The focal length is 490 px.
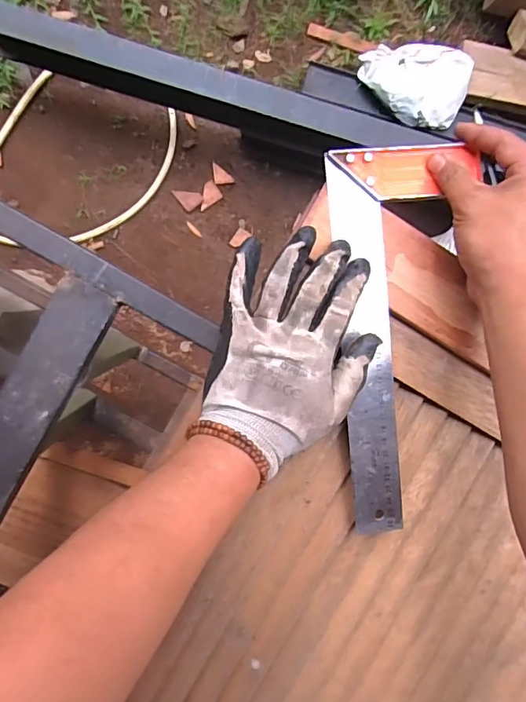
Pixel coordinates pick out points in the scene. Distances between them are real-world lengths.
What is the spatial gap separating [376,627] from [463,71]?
1.48m

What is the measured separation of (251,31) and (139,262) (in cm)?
77.0

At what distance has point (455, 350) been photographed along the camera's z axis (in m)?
0.39

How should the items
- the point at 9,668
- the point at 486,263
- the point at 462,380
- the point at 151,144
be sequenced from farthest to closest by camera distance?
the point at 151,144 → the point at 462,380 → the point at 486,263 → the point at 9,668

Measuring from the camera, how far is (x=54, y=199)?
1476 millimetres

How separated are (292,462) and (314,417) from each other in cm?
7.8

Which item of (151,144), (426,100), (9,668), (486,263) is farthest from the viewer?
(151,144)

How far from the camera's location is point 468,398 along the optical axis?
40.5 centimetres

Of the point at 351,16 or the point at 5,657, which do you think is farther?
the point at 351,16

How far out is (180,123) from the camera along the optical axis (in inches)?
59.46

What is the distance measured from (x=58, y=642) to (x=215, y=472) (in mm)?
126

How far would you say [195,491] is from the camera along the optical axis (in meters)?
0.29

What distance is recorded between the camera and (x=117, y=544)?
0.25m

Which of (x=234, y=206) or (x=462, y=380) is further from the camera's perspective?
(x=234, y=206)

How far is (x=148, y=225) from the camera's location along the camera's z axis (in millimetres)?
1547

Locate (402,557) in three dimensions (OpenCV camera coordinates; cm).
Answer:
(12.1, 18.0, 42.7)

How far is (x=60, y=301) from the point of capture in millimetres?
480

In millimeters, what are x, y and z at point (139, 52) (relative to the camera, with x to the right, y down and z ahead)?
(-309, -747, 1226)

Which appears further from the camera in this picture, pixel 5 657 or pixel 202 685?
pixel 202 685

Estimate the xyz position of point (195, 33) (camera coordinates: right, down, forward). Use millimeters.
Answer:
(-206, -973, 1503)

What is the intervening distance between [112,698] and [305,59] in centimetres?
168.2

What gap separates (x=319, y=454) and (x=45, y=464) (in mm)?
614

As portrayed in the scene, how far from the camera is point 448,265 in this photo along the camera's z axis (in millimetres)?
389
